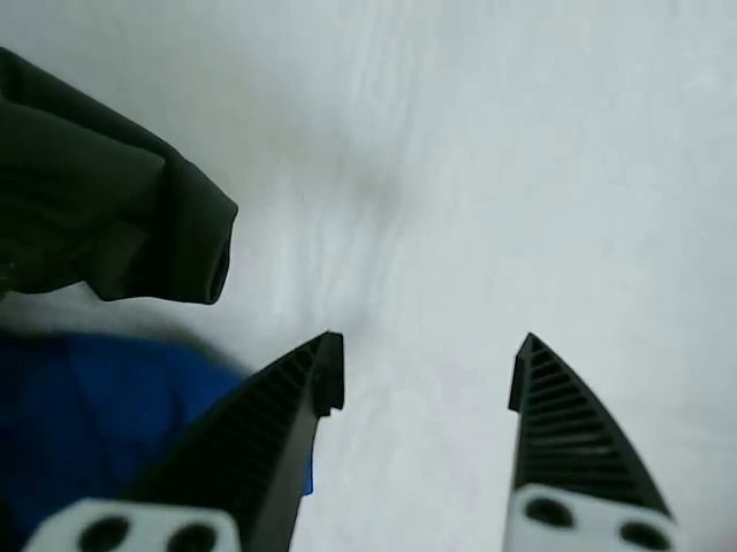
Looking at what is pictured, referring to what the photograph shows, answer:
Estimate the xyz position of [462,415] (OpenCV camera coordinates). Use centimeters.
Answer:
(3.3, 4.9, 18.1)

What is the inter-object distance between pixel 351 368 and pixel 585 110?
0.11m

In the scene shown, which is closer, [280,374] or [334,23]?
[280,374]

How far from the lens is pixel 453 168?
0.16 m

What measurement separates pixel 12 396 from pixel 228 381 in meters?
0.06

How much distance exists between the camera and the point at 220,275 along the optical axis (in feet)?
0.44

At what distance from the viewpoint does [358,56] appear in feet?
0.48

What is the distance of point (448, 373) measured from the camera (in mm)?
176

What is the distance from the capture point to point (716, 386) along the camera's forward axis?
0.585 ft

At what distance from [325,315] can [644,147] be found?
110 mm

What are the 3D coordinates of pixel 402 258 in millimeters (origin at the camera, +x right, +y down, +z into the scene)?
(11, -6, 164)

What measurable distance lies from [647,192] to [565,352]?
0.186 ft

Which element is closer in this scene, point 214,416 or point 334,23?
point 214,416

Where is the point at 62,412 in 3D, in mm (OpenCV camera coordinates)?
(-85, 38, 145)

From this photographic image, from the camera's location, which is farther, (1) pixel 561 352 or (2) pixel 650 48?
(1) pixel 561 352

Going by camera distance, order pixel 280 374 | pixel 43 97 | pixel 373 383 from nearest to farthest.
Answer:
pixel 280 374, pixel 43 97, pixel 373 383

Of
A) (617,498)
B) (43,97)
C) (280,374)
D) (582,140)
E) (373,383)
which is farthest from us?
(373,383)

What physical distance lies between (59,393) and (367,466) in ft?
0.33

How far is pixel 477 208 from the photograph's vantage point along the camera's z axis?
0.525ft

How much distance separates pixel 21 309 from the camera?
0.17 m

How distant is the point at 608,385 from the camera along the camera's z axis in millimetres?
178

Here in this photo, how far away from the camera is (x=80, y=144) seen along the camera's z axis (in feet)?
0.39

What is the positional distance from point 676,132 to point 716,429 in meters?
0.11
